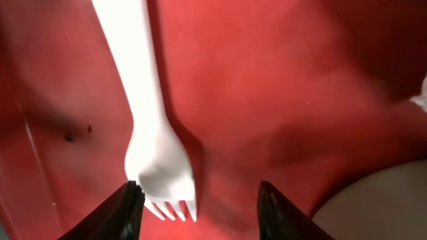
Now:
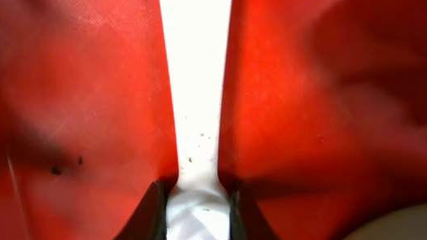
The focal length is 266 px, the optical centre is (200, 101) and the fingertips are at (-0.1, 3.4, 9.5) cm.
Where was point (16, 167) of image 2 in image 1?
[35, 137]
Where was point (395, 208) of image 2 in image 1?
[381, 167]
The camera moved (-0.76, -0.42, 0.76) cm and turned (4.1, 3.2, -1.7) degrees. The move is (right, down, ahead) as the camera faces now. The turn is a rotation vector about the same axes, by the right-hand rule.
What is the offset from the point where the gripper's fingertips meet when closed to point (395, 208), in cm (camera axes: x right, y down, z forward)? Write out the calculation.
Match in image 1: (381, 167)
Lens distortion: small
Corrected for the turn = (381, 167) rotated by (-4.1, -3.2, 1.7) degrees = (361, 190)
Shift in x = 361 − 395 = -34 px
Pixels from centre = 361 − 200 = 161 px
Depth = (focal length × move right − pixels from centre × move ahead) ÷ shift = (266 × (-0.76) − 161 × 0.76) ÷ (-34) = (-202.16 − 122.36) ÷ (-34) = -324.52 ÷ (-34) = 9.5 cm
Right of the camera = (x − centre x) × depth ÷ focal length = (395 − 200) × 9.5 ÷ 266 = 7.0 cm
Down from the camera = (y − centre y) × depth ÷ focal length = (208 − 101) × 9.5 ÷ 266 = 3.8 cm
Offset = (right, down, depth) − fingertips = (7.0, 3.8, 9.5) − (-0.1, 3.4, 9.5) = (7.1, 0.4, 0.0) cm
Between the fingers? no
